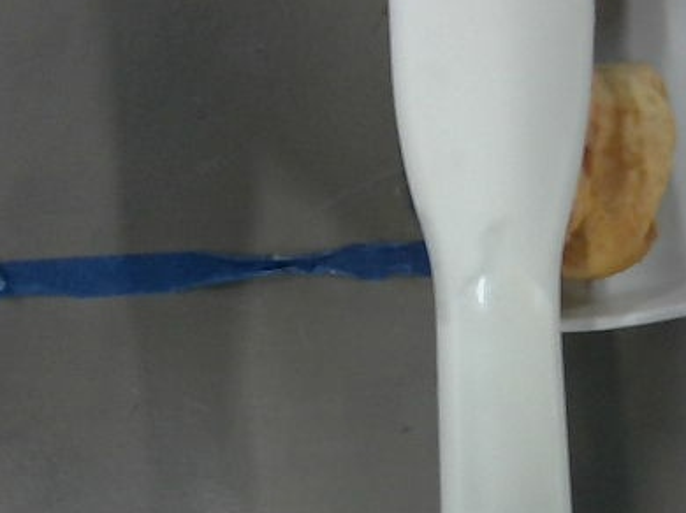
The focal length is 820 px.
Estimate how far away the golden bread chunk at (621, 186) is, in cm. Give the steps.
Actual size ≈ 5.6 cm
Edge pixels: (605, 279), (643, 64)
Size in pixels = sqrt((643 - 605)^2 + (279 - 64)^2) = 218 px
Distance from the camera = focal length * actual size / size in pixels = 820 * 5.6 / 218 = 21.1 cm
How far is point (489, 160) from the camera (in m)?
0.150
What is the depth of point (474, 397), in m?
0.147
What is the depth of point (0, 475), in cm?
19.3
